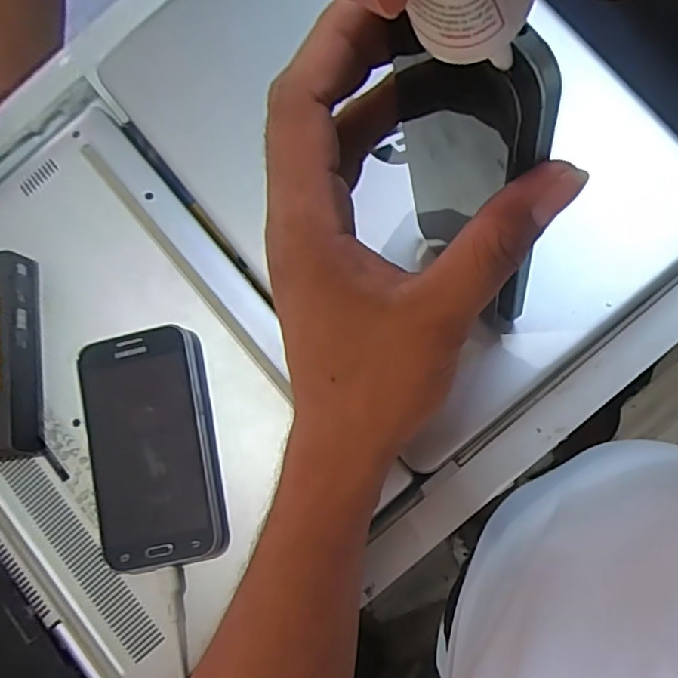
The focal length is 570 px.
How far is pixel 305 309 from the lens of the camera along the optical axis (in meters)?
0.206

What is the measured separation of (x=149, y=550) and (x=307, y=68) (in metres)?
0.249

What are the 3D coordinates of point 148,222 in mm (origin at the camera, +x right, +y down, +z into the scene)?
(-104, -61, 374)

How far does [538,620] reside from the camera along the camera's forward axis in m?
0.218

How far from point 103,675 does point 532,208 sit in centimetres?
31.8

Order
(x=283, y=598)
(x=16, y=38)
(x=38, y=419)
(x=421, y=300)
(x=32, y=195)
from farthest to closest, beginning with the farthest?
(x=16, y=38), (x=32, y=195), (x=38, y=419), (x=283, y=598), (x=421, y=300)

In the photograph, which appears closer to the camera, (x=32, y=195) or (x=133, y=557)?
(x=133, y=557)

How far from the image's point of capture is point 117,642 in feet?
1.029

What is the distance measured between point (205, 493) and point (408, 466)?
0.110m

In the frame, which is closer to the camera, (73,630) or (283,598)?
(283,598)

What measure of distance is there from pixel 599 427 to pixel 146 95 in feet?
2.663

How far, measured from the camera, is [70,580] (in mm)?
329

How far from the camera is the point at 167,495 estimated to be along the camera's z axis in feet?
1.053

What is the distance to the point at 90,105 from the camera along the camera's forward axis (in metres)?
0.431

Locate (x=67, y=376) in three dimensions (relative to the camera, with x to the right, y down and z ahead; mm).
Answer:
(-148, 28, 360)

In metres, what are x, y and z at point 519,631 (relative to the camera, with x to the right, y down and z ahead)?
(0.079, 0.128, 0.219)

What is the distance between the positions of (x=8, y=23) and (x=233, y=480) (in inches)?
16.33

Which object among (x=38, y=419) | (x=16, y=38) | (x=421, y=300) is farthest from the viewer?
(x=16, y=38)

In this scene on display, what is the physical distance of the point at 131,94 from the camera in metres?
0.401

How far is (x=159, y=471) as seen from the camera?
1.069 feet

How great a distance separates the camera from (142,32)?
411mm

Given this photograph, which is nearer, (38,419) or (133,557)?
(133,557)

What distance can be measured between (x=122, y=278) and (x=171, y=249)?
0.106ft
